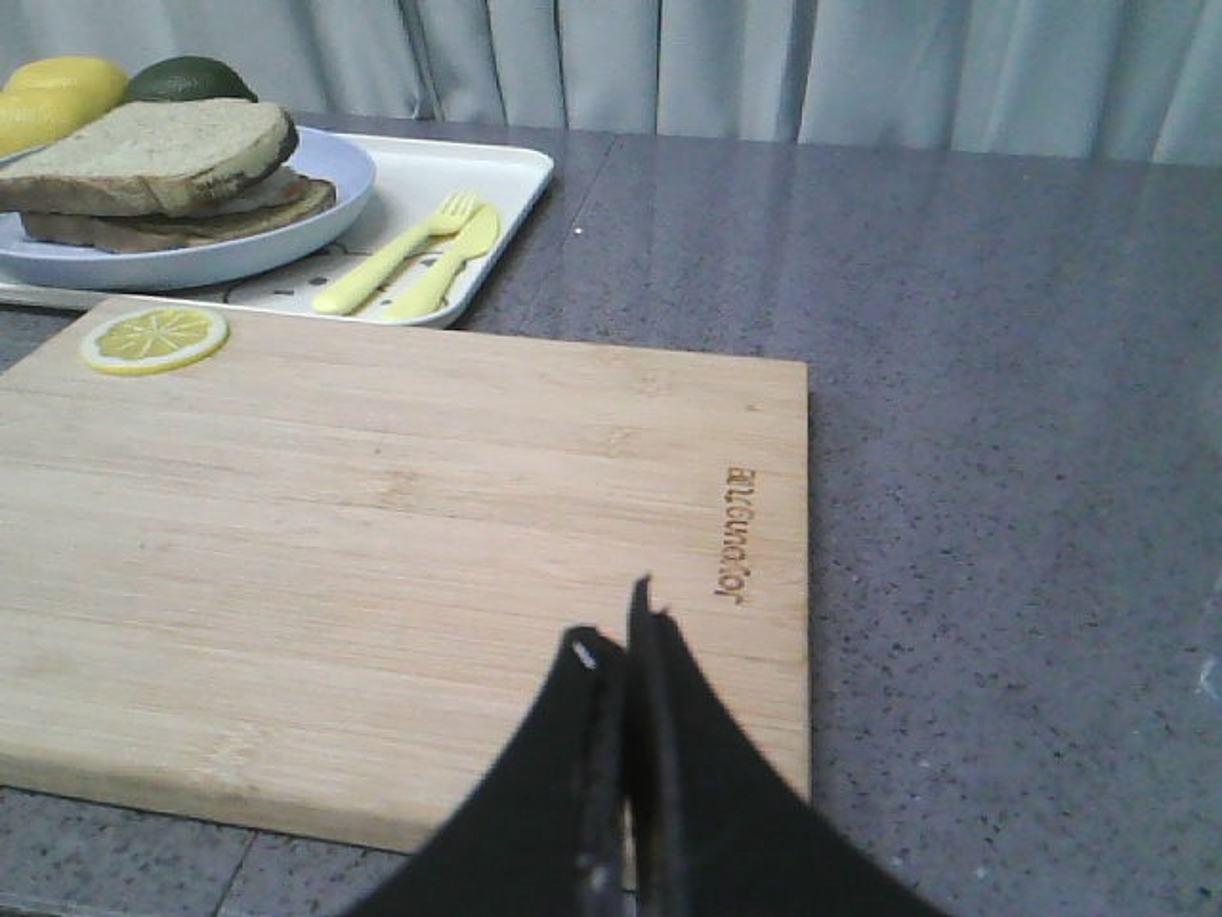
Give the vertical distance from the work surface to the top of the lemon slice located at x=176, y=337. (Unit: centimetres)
2.0 centimeters
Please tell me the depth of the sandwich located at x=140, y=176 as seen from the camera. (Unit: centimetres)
46.3 centimeters
